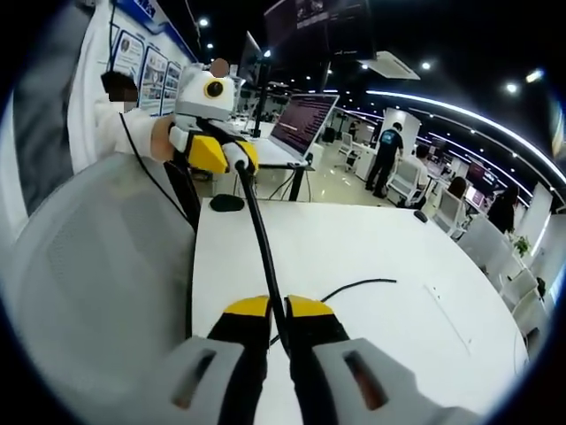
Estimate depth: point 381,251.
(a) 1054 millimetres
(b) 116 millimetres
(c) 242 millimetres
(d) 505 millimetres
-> (d)
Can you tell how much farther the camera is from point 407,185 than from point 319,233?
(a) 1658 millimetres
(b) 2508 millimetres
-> (a)
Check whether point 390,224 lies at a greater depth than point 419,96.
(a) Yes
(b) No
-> (b)
